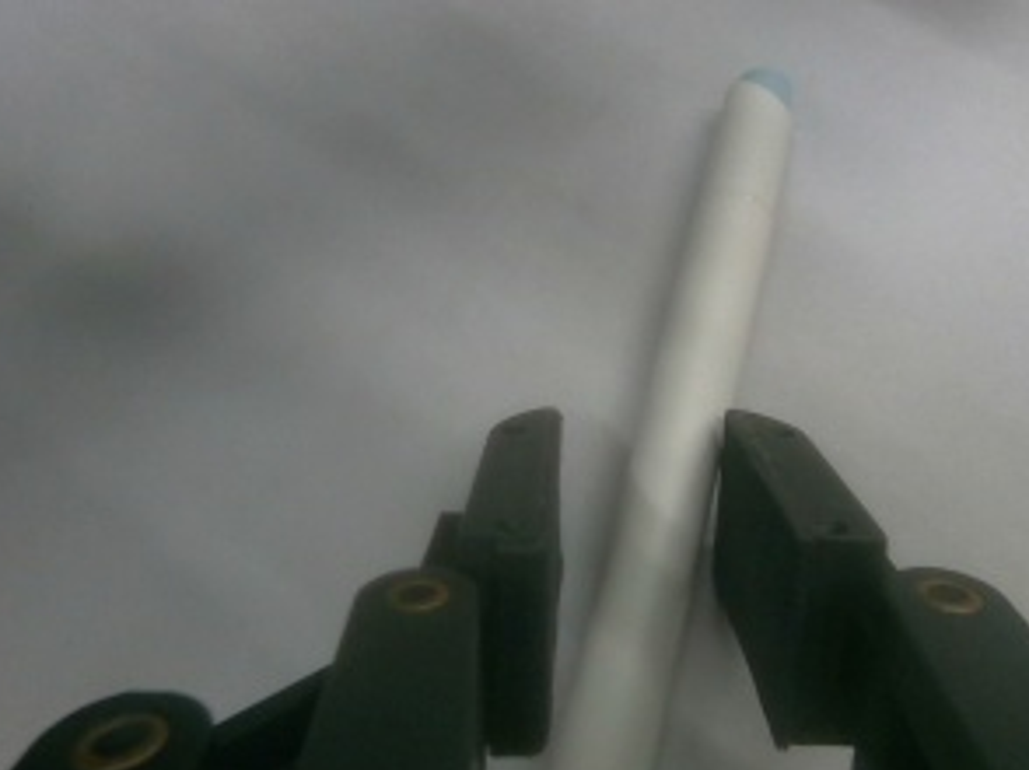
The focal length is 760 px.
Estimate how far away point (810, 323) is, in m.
0.122
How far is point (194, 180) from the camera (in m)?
0.130
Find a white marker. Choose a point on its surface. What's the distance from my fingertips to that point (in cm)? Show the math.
Where the fingertips would meet: at (632, 478), depth ≈ 11.2 cm
White marker: at (708, 369), depth ≈ 9.7 cm
Ahead = object depth - fingertip depth = 9.7 - 11.2 = -1.5 cm
Right of the fingertips ≈ 0.9 cm
Down from the fingertips ≈ -1.5 cm
Straight-line distance = sqrt(ahead^2 + right^2 + down^2) = sqrt((-1.5)^2 + 0.9^2 + (-1.5)^2) = 2.3 cm
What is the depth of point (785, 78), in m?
0.138
